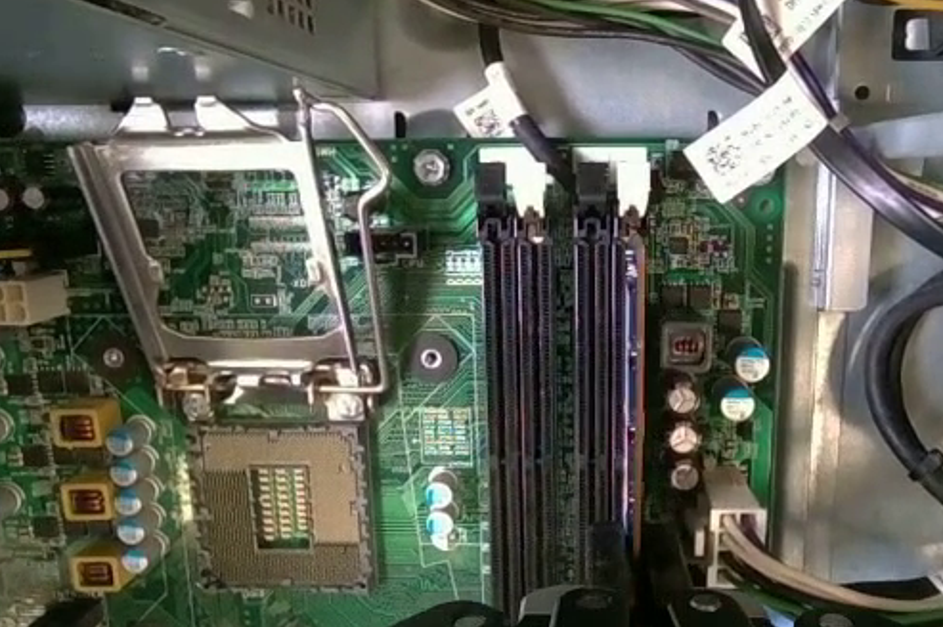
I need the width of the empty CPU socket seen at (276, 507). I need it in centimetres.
4.1 centimetres
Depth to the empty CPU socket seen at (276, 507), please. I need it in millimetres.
181 millimetres
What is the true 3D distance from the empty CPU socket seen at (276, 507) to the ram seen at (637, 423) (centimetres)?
9.1 centimetres
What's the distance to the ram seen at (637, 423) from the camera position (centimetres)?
16.2 centimetres
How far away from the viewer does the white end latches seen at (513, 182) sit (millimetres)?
150 millimetres
